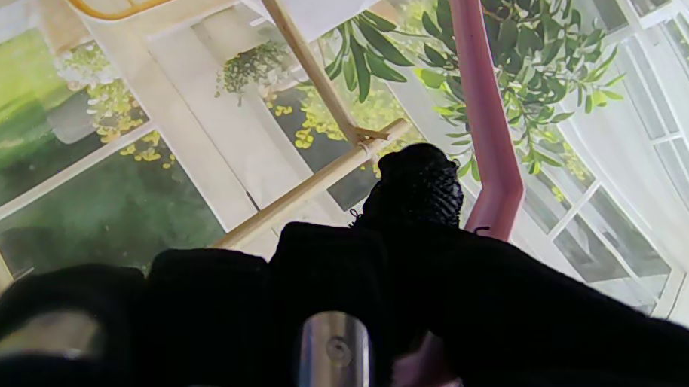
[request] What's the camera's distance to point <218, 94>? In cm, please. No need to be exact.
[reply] Approx. 51 centimeters.
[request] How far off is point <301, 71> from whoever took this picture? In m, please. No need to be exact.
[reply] Approx. 0.55 meters.
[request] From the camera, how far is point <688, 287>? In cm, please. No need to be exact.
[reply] Approx. 68 centimeters.
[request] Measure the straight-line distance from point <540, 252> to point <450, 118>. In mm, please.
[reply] Approx. 222 millimeters.
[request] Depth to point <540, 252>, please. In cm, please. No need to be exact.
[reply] Approx. 59 centimeters.
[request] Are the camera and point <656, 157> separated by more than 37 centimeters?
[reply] Yes.
